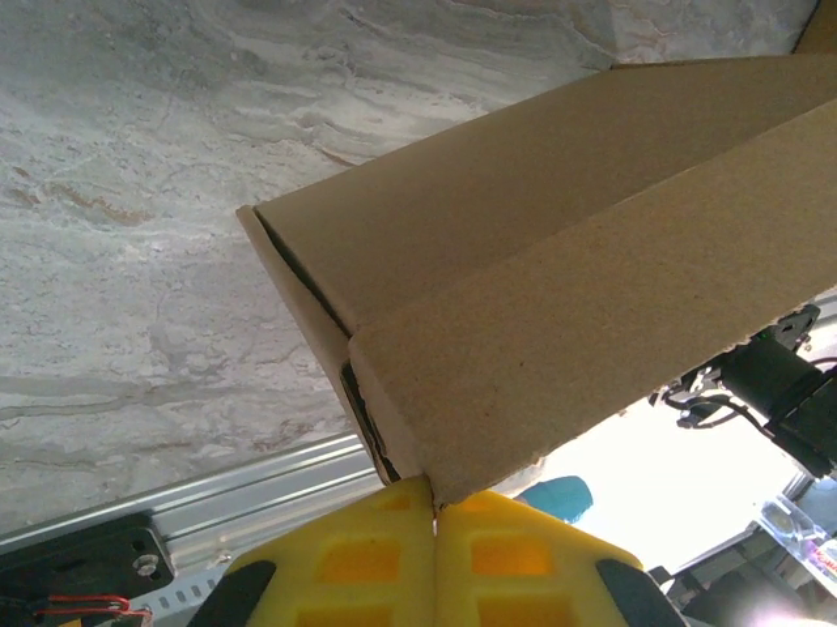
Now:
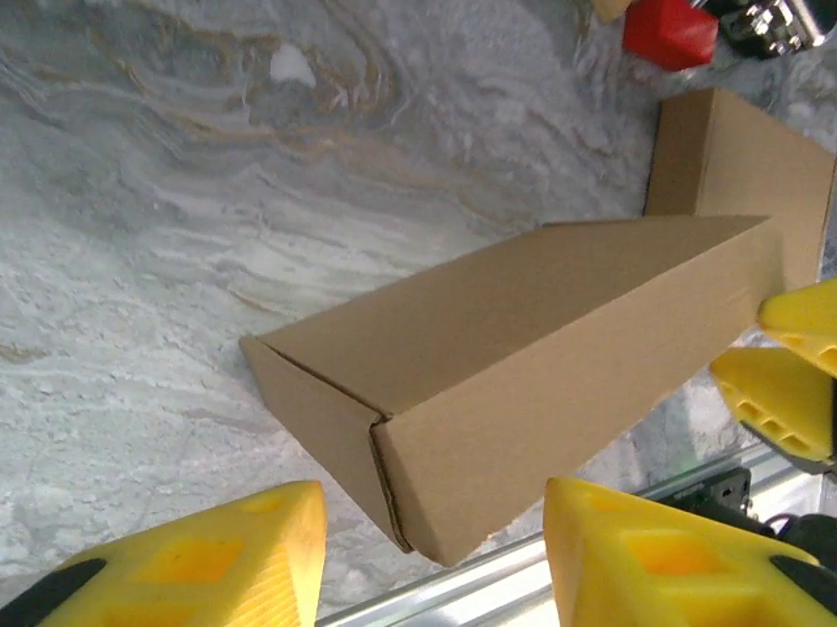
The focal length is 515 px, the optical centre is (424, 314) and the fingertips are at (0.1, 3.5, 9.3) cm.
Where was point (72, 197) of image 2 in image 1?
[147, 53]
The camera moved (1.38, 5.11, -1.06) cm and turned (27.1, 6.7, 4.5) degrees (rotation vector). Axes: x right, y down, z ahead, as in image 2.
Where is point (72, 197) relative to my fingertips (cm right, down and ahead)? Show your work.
In image 1: (147, 53)
Lens distortion: small
Corrected for the turn = (147, 53) rotated by (-27.1, -6.7, -4.5) degrees = (88, 331)
Shift in y = 331 - 197 = 134 px
Pixels from centre = 331 - 314 = 17 px
Depth = (focal length · move down - pixels from centre · move ahead) / shift = (515 · 5.11 - 17 · (-1.06)) / 134 = (2631.65 - (-18.02)) / 134 = 2649.67 / 134 = 19.8 cm
Right of the camera ≈ -13.7 cm
Down from the camera ≈ -4.5 cm
From the fingertips = (right, down, depth) - fingertips = (-13.7, -4.5, 19.8) - (0.1, 3.5, 9.3) = (-13.8, -8.0, 10.5) cm
Between the fingers? no
